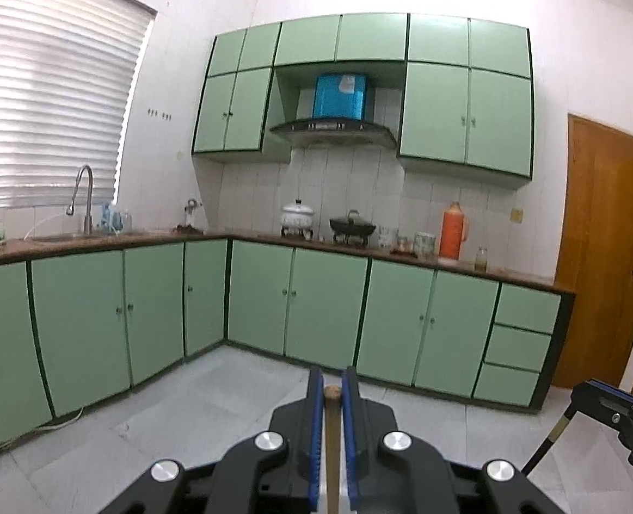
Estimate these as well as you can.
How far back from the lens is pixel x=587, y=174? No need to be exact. Roughly 175cm.
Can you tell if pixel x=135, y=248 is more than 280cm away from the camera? No
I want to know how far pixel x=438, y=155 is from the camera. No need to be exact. Somewhere near 175cm.
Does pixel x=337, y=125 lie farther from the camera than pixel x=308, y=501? Yes
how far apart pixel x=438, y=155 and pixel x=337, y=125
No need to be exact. My estimate is 63cm.
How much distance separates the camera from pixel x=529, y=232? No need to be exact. The camera is 196cm from pixel x=529, y=232.
